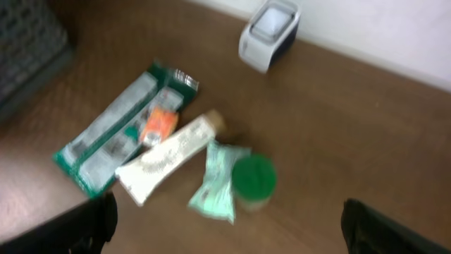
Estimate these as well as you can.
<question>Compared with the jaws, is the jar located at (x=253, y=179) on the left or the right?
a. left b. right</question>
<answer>b. right</answer>
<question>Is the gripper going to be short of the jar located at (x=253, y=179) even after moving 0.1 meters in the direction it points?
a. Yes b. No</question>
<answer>a. Yes</answer>
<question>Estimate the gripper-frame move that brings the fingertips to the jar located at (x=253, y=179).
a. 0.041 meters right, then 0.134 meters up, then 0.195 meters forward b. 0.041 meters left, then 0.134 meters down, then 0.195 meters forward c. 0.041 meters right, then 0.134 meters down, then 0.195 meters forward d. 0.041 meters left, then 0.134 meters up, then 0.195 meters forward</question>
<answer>c. 0.041 meters right, then 0.134 meters down, then 0.195 meters forward</answer>
